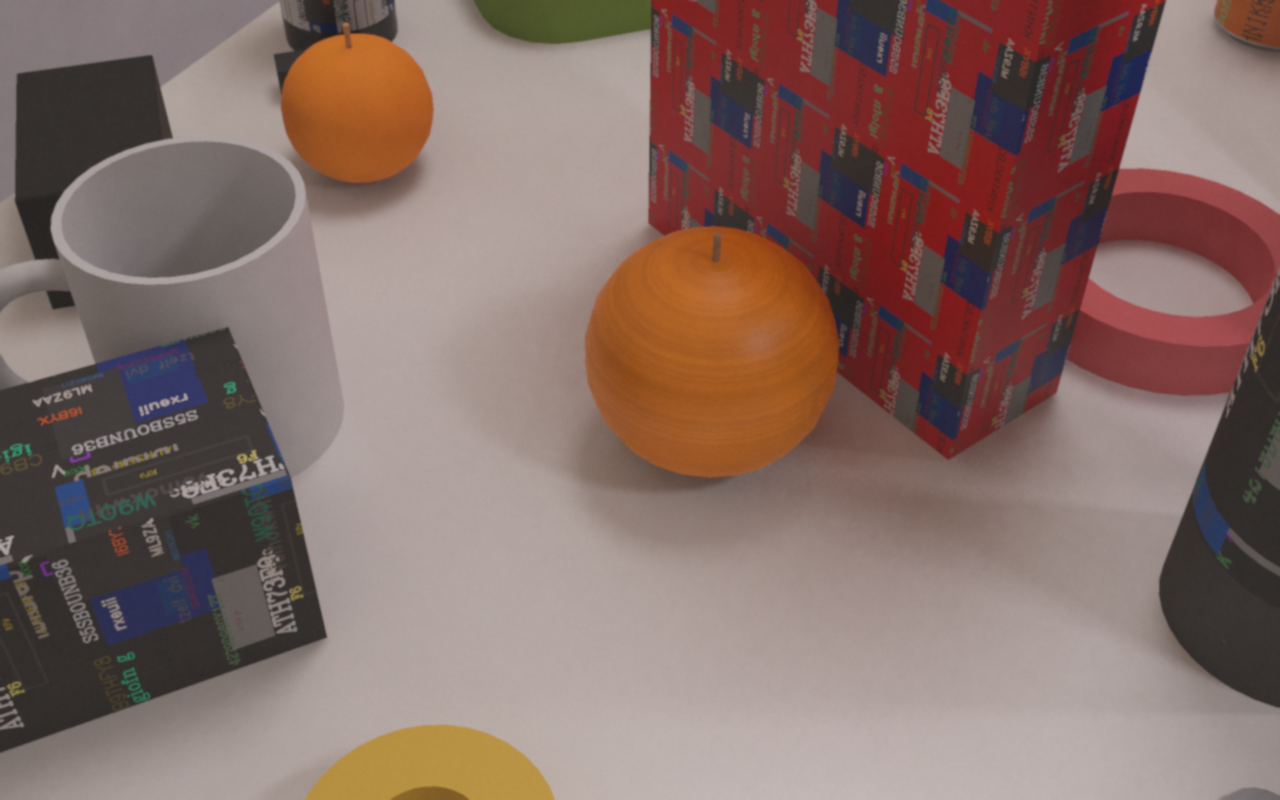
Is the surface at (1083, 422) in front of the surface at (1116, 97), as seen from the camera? no
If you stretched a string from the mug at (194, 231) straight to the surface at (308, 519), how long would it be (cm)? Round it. 11
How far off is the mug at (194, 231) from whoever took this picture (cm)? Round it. 51
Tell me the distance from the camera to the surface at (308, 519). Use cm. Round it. 49
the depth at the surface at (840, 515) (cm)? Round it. 49
